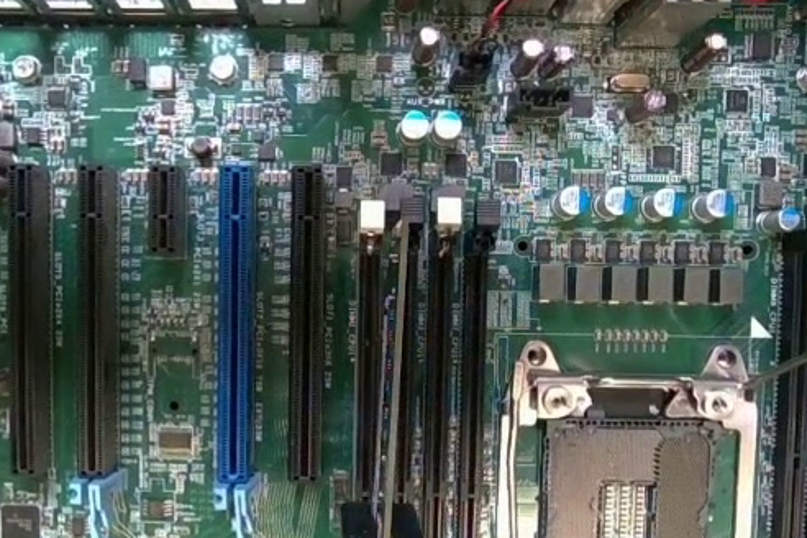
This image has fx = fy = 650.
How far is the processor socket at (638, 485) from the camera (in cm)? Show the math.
Real size ≈ 7.7 cm
Endpoints: (499, 479), (755, 491)
Size in the image = √((755 - 499)² + (491 - 479)²) = 256 px
Distance = focal length · real size / size in the image = 650 · 7.7 / 256 = 19.6 cm
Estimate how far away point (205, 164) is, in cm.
19.1
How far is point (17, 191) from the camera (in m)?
0.181
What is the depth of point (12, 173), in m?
0.181
